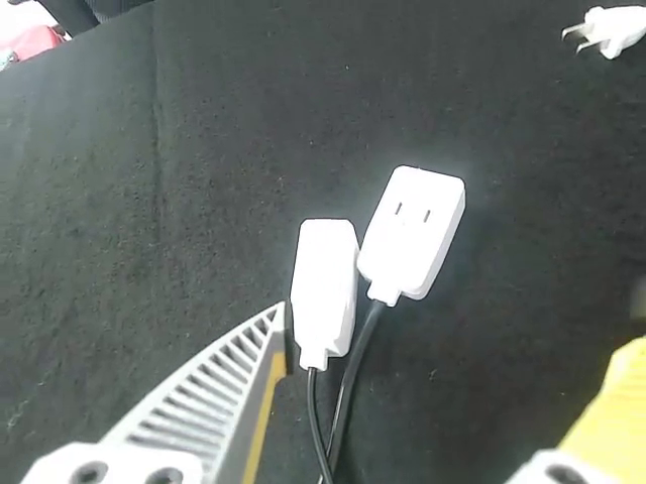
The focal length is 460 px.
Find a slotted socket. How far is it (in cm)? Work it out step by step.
Pixel: (414, 229)
Endpoints: (382, 301), (434, 173)
Size in pixels = √((434 − 382)² + (301 − 173)²) = 138 px
Actual size ≈ 5.8 cm
Distance = focal length × actual size ÷ size in pixels = 460 × 5.8 ÷ 138 = 19.3 cm
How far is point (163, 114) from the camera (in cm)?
29.9
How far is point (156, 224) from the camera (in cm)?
25.3
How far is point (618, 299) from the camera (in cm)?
16.9
